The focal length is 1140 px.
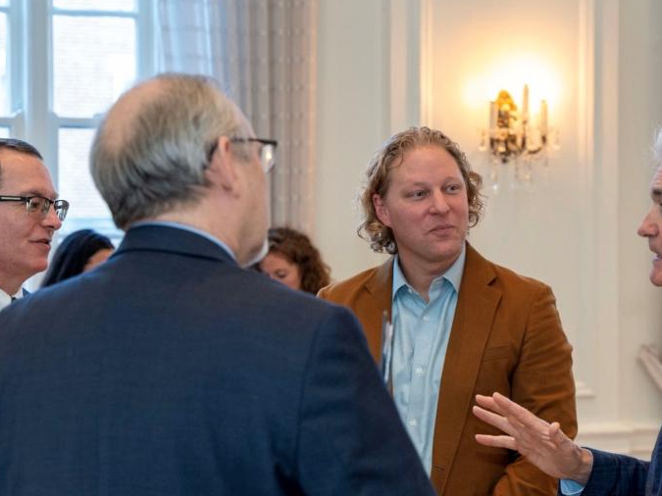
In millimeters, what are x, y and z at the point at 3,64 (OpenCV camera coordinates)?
(-1633, -917, 5648)

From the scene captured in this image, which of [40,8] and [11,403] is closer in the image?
[11,403]

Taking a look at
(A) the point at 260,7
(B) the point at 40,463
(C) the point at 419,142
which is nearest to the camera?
(B) the point at 40,463

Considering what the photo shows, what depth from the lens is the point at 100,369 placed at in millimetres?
1492

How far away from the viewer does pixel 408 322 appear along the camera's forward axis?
2909mm

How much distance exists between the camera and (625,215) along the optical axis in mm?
5849

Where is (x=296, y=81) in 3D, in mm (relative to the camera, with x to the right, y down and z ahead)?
(-169, -818, 5609)

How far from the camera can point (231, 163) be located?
1.58m

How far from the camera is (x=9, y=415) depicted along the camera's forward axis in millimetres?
1552

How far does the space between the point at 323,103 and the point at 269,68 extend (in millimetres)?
344

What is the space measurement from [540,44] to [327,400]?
445 cm

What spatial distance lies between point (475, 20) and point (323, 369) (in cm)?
437

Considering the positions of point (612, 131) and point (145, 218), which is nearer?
point (145, 218)

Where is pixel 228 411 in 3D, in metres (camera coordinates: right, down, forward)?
(-0.13, 0.21, 1.46)

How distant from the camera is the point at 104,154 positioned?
1586 millimetres

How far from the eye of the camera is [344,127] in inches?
227

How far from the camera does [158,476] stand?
1460 mm

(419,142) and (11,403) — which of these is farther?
(419,142)

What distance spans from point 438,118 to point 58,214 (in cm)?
280

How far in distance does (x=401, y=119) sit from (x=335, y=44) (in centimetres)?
54

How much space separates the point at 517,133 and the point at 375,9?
961mm

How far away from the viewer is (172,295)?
1509 millimetres

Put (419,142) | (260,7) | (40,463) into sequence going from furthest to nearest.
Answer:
(260,7)
(419,142)
(40,463)
